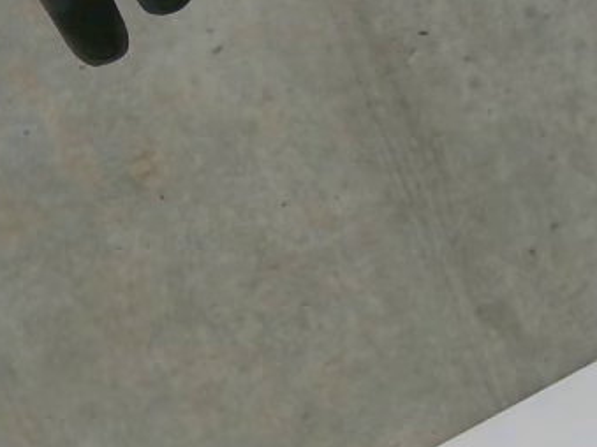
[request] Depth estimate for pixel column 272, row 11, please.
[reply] 71.9 centimeters
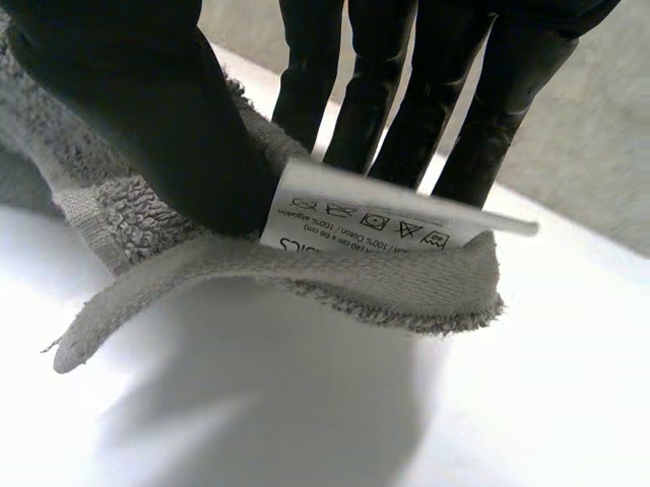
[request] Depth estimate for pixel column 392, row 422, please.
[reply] 27.2 centimeters
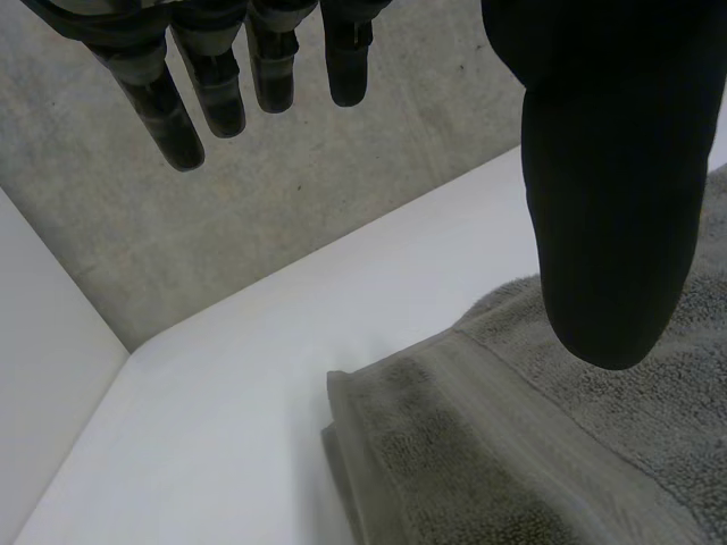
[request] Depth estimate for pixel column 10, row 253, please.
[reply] 54.9 centimeters
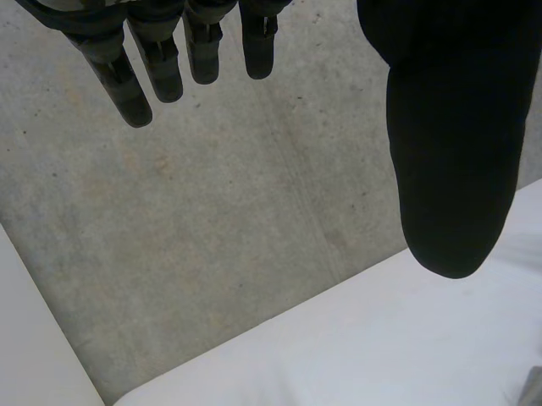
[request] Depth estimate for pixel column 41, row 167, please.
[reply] 63.5 centimeters
